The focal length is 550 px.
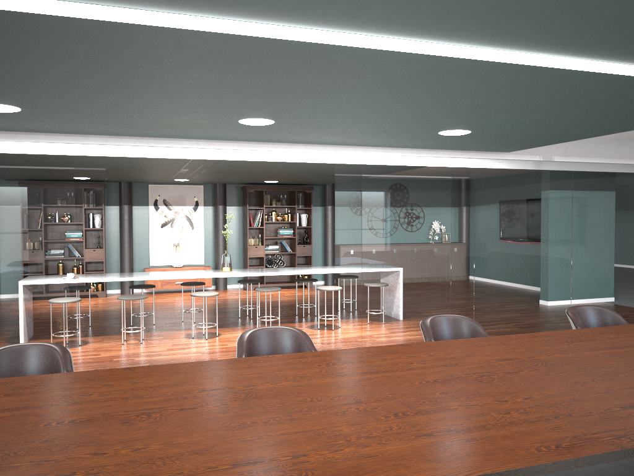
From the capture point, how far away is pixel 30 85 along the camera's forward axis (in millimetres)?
2756

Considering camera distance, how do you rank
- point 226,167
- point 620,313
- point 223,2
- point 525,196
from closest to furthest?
point 223,2 < point 525,196 < point 620,313 < point 226,167

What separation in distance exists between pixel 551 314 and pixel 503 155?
73.0 inches

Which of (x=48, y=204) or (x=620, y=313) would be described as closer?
(x=48, y=204)

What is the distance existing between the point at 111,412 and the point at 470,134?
3534 millimetres

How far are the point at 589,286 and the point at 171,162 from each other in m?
5.02

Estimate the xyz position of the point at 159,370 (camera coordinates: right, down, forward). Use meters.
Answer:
(-0.68, 0.57, 2.37)

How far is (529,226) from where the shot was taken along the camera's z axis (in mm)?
5922

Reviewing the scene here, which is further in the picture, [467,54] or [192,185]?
[192,185]

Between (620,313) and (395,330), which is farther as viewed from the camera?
(620,313)

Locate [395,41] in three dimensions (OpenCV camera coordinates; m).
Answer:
(0.29, -0.74, 2.06)

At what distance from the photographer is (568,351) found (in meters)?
2.69

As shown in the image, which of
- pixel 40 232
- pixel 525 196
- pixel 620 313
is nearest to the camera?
pixel 40 232

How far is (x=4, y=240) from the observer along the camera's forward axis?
4.32m

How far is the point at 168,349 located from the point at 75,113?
2.97m

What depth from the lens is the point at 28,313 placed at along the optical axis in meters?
4.39

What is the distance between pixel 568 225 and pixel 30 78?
17.9ft

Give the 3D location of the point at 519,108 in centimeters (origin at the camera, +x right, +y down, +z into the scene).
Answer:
(124, -80, 337)

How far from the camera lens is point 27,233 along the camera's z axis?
14.3ft

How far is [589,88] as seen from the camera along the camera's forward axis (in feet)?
9.44

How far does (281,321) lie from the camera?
7241 millimetres

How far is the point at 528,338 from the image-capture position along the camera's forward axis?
2.97 metres

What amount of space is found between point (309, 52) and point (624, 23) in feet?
3.76
